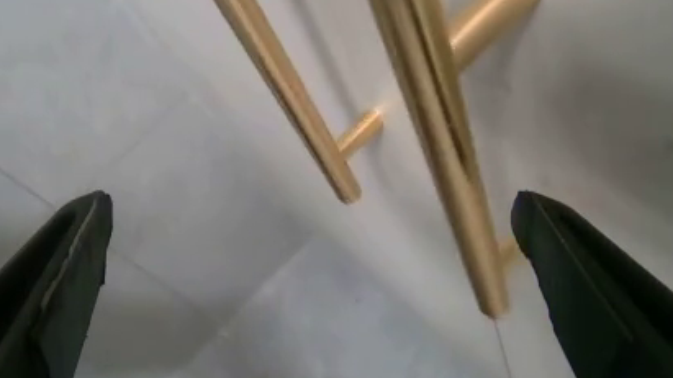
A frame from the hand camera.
depth of point [121, 66]: 72.5 centimeters
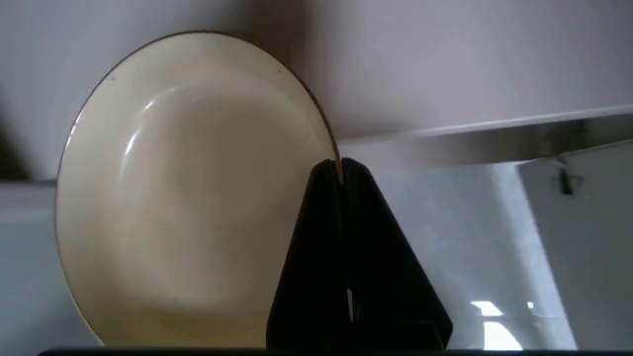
depth of point [276, 71]: 12.8 centimeters
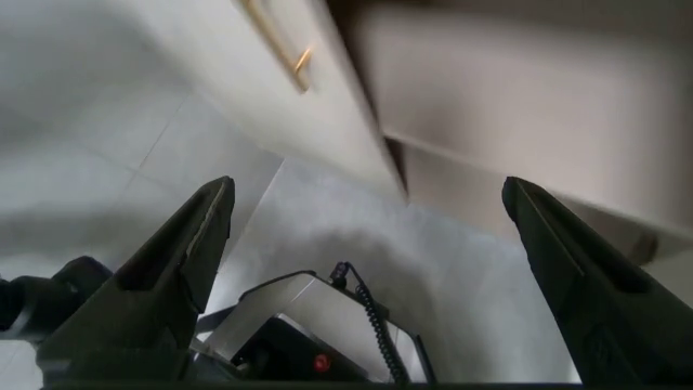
depth of point [499, 324]: 71.0 centimeters
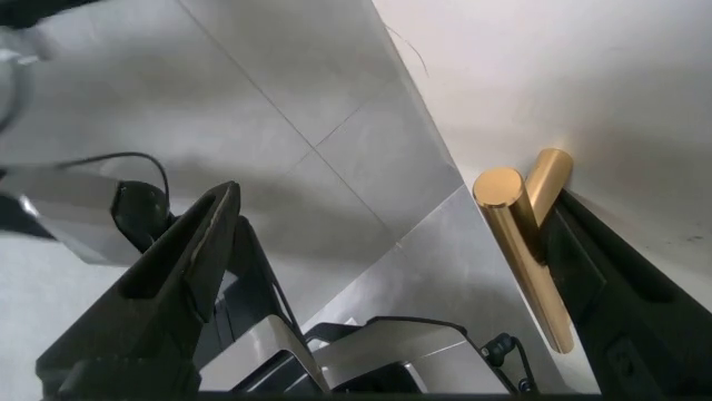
depth of point [433, 382]: 60.7 centimeters
